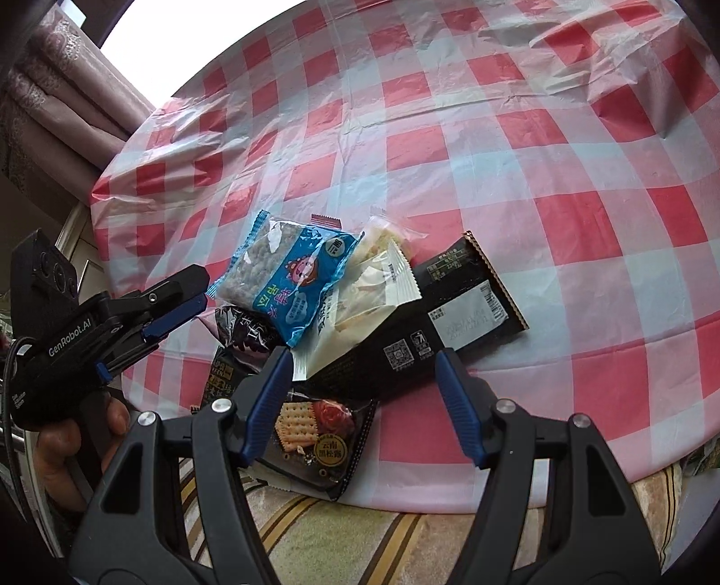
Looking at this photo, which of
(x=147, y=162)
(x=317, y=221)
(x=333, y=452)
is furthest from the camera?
(x=147, y=162)

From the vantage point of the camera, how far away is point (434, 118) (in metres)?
0.237

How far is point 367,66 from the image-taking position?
0.295 metres

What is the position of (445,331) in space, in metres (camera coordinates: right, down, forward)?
(0.043, 0.027, 0.140)

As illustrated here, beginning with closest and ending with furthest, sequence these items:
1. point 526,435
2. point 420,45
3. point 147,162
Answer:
point 526,435 → point 420,45 → point 147,162

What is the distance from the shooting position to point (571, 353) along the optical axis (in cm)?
11.9

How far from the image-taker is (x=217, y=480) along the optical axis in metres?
0.045

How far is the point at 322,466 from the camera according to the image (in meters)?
0.122

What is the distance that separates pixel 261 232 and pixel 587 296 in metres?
0.224

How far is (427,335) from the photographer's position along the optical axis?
0.468ft

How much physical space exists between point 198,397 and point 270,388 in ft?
0.645

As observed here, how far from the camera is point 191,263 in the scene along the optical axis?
310 millimetres

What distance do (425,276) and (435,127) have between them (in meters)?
0.170

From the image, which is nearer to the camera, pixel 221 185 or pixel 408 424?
pixel 408 424

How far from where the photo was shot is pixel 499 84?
0.216m

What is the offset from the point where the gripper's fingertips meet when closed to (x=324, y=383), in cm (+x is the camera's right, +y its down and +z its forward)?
(-2.5, 2.4, 2.5)

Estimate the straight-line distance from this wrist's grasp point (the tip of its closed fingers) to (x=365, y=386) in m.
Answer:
0.030

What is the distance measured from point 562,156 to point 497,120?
73 mm

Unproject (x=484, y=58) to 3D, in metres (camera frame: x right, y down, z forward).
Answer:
(0.142, -0.263, 0.227)

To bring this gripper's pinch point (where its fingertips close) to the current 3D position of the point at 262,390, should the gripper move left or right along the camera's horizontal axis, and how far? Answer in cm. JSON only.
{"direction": "left", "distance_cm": 3.6}

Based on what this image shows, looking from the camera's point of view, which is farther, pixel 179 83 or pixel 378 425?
pixel 179 83

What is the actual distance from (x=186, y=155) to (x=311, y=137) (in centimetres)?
25.0

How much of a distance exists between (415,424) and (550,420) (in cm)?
9.0

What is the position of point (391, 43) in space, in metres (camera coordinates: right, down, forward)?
(0.037, -0.325, 0.277)

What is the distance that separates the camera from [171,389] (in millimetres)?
238

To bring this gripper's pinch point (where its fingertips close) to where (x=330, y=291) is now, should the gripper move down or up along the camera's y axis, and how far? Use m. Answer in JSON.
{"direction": "up", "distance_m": 0.030}

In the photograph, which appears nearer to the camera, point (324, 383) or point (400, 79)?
point (324, 383)
